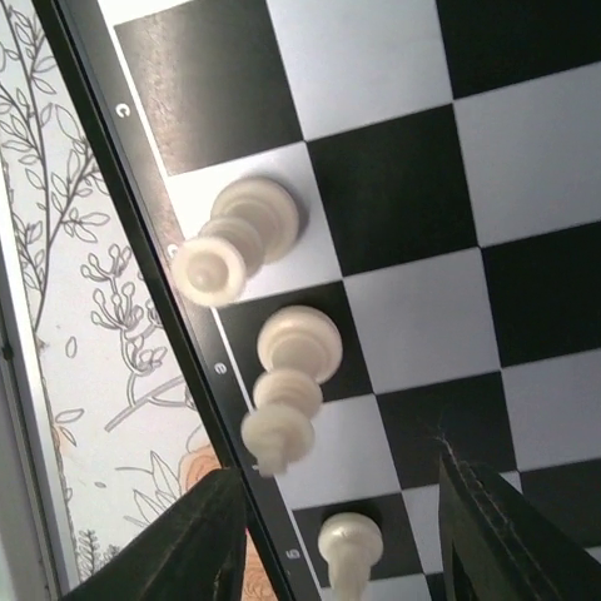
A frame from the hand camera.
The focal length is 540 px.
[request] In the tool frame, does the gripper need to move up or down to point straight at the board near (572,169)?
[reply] To aim directly at the board near (572,169), the end effector must shift, in its own frame, up.
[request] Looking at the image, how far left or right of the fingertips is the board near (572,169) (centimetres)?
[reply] 4.6 centimetres to the right to line up with the board near (572,169).
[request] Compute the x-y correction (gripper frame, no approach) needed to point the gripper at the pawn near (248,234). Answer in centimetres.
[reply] The alignment correction needed for the pawn near (248,234) in the gripper's own frame is 1.9 centimetres to the left and 4.2 centimetres up.
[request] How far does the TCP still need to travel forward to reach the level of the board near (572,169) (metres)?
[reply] The board near (572,169): 0.044 metres.
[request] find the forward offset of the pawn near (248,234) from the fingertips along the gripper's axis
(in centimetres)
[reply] Approx. 1.9 centimetres.
